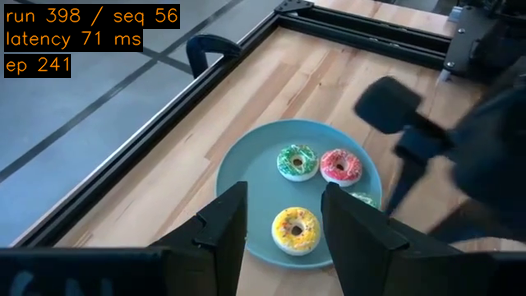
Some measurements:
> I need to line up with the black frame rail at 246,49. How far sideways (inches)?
Roughly 1.8 inches to the left for the black frame rail at 246,49.
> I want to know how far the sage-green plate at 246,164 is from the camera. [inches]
The sage-green plate at 246,164 sits about 13.4 inches away.
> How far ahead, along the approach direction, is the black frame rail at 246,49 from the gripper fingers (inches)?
16.7 inches from the fingertips.
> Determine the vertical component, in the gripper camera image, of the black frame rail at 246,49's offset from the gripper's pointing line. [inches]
A correction of 2.5 inches up.
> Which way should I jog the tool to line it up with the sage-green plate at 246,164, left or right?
Left, that's it.
